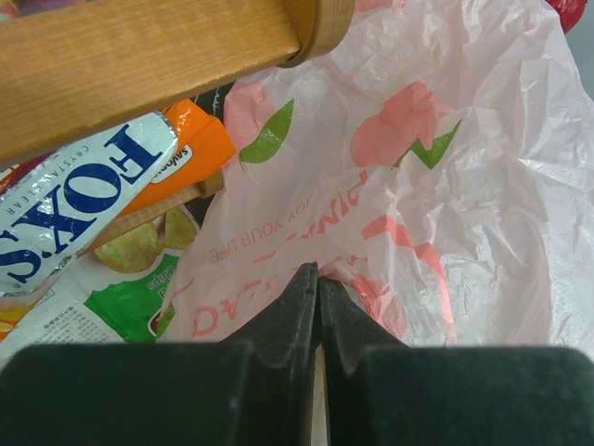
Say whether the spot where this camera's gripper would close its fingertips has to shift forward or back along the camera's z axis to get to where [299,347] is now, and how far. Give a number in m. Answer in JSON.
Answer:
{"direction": "back", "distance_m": 0.071}

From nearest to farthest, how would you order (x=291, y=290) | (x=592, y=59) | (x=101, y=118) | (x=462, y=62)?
(x=101, y=118) < (x=291, y=290) < (x=462, y=62) < (x=592, y=59)

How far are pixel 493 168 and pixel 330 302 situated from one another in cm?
12.1

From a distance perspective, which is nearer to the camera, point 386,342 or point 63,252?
point 386,342

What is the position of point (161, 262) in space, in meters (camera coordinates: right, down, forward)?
(-0.088, 0.026, 0.267)

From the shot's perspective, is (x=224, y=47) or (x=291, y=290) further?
(x=291, y=290)

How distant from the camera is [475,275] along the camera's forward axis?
6.46 inches

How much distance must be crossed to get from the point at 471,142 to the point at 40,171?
0.601ft

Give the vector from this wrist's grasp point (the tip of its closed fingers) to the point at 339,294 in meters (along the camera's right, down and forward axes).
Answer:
(0.004, 0.000, -0.038)

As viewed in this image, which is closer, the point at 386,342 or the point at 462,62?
the point at 386,342

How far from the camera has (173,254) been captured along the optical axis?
0.893ft

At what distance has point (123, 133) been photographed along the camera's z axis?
169mm

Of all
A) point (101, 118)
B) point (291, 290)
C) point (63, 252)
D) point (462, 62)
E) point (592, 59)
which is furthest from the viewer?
point (592, 59)

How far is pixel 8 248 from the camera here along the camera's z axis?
15.6cm

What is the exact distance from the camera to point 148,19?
0.076m

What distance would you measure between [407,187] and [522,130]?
0.069m

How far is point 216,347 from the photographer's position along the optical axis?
34mm

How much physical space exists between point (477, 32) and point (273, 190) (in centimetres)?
13.6

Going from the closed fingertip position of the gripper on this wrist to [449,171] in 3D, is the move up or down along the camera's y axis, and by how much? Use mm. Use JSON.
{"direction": "up", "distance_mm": 43}

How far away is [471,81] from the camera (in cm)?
19.6

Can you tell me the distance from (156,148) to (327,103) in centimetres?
9.0

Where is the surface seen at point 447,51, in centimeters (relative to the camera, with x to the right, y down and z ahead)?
(7.9, -9.0, 20.5)

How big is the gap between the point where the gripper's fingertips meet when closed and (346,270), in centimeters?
1.2

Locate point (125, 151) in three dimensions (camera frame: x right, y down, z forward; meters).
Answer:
(-0.071, -0.029, 0.171)

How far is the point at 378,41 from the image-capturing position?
0.210m

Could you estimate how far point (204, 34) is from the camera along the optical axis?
3.17 inches

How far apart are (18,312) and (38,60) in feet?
0.454
